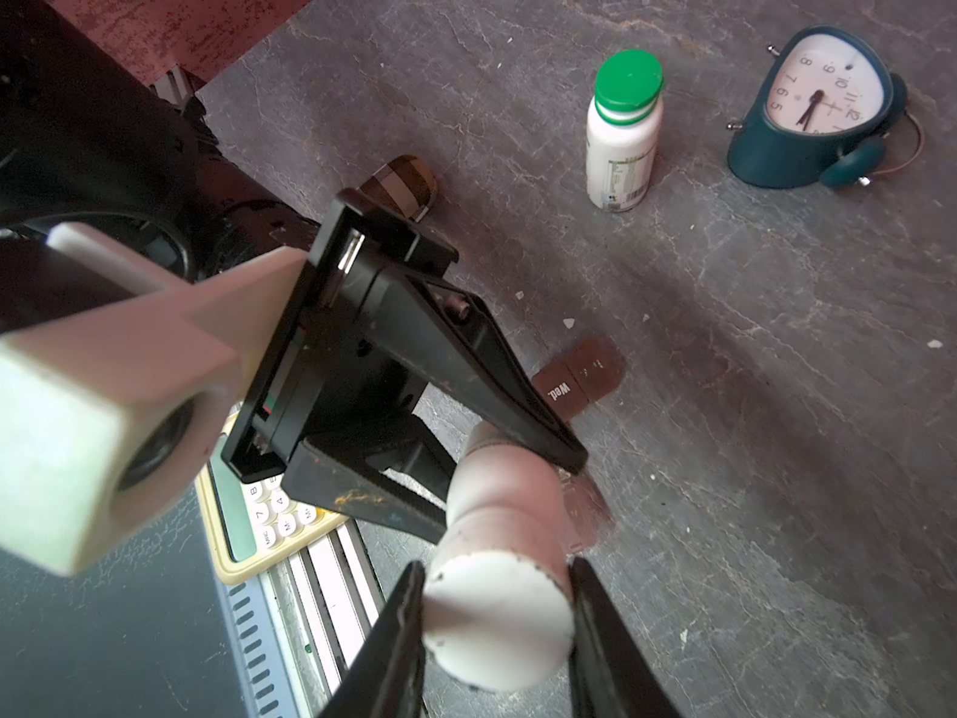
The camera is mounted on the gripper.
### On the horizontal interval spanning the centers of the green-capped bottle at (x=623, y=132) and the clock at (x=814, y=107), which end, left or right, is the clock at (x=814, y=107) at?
Right

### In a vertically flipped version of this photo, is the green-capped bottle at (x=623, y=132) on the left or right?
Right

